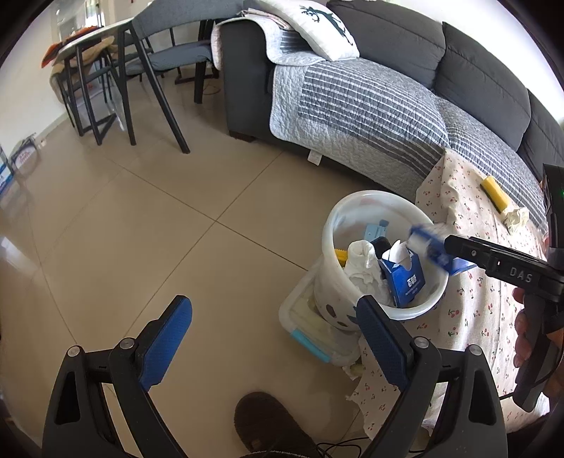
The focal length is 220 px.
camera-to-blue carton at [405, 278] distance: 0.22 metres
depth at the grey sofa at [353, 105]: 0.48 metres
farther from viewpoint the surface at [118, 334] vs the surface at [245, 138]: the surface at [245, 138]
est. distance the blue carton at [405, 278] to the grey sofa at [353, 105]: 0.48 metres
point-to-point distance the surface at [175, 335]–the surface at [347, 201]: 0.25 metres
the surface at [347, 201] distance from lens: 0.27 metres
